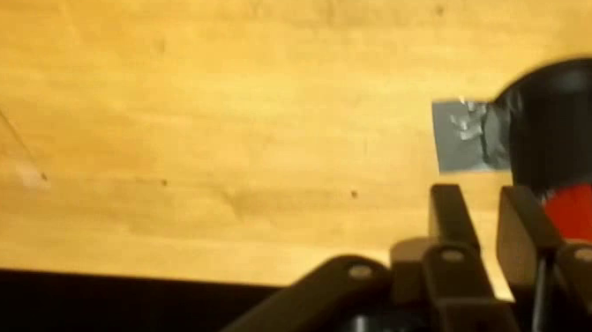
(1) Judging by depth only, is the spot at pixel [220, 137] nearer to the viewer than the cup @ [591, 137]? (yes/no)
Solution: No.
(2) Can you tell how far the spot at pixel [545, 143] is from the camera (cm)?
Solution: 32.4 cm.
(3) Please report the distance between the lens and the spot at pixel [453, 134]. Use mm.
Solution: 388 mm.
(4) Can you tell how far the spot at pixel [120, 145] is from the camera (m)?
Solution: 0.444 m.
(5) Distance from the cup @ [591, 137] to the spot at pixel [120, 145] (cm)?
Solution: 29.5 cm.
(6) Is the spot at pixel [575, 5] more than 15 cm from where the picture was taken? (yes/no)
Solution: Yes.
